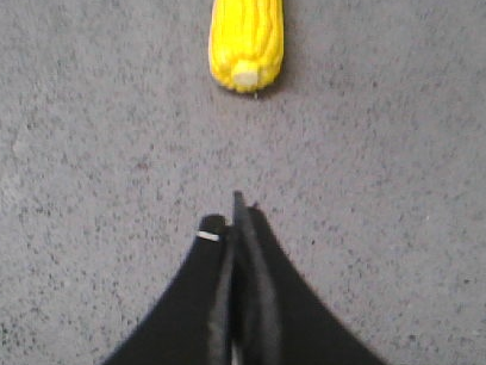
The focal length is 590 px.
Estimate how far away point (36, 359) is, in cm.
28.7
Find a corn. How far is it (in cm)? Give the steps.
Position in the image: (245, 48)
Edges: (213, 8), (281, 8)
Size in the image = 281 - 213 = 68 px
Physical size ≈ 4.7 cm
Distance = focal length * physical size / size in the image = 590 * 4.7 / 68 = 40.8 cm
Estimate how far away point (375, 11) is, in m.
0.458
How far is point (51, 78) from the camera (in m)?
0.414
